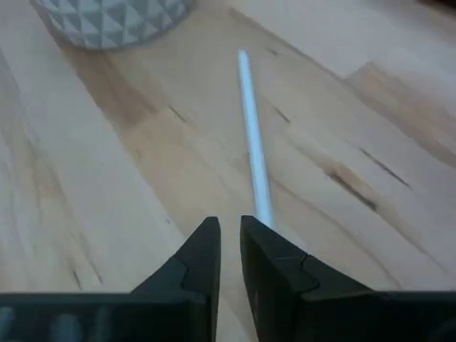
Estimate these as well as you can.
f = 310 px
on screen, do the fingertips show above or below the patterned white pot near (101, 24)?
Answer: Below.
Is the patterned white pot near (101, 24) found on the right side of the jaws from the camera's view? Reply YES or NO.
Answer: NO.
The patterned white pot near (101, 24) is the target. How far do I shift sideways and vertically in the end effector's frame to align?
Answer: Left: 8.1 cm and up: 7.8 cm.
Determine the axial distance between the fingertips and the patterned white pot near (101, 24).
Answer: 14.8 cm.
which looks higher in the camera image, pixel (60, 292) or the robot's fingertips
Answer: The robot's fingertips.
